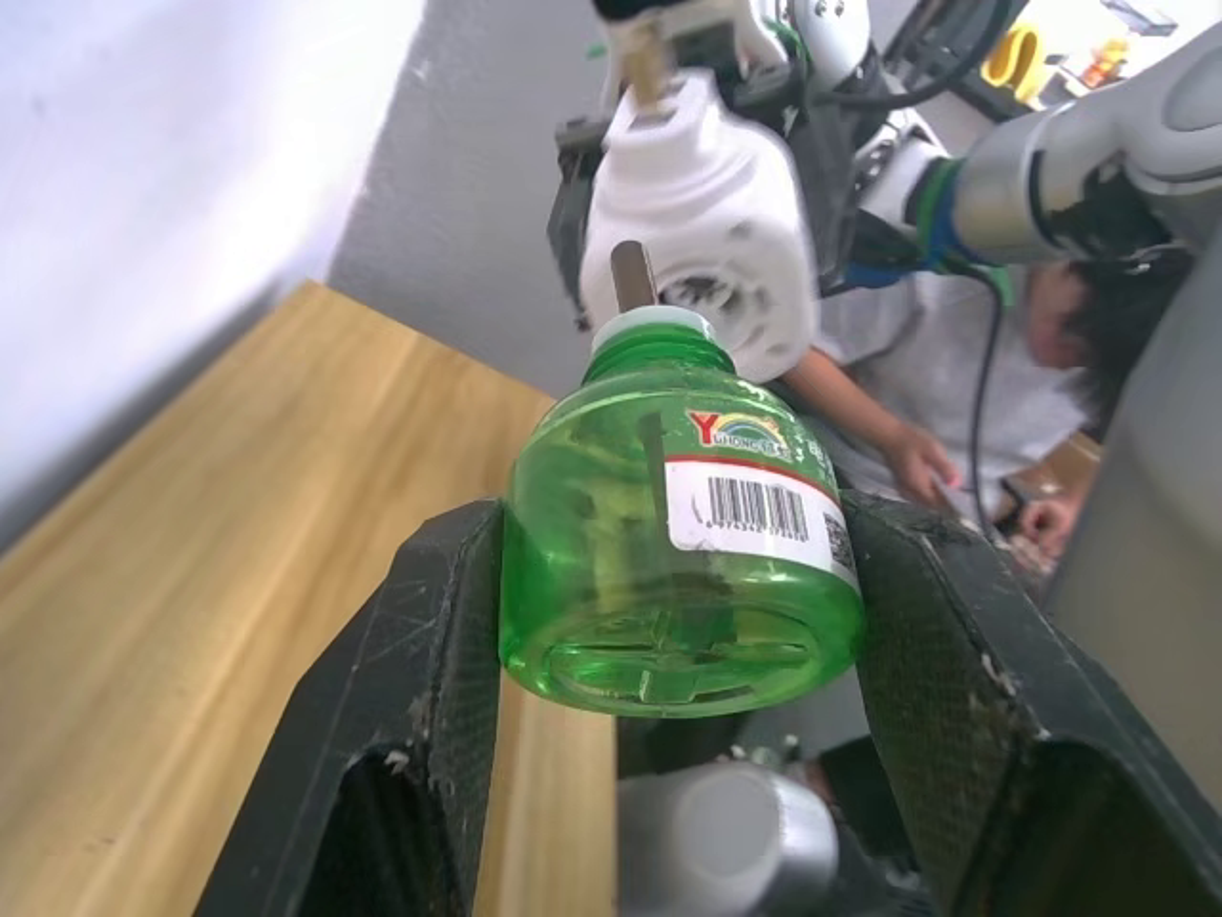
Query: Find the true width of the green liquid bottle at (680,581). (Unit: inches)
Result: Approximately 1.6 in.
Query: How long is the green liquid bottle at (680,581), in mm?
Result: Approximately 59 mm.
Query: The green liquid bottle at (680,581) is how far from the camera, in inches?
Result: Approximately 3.0 in.
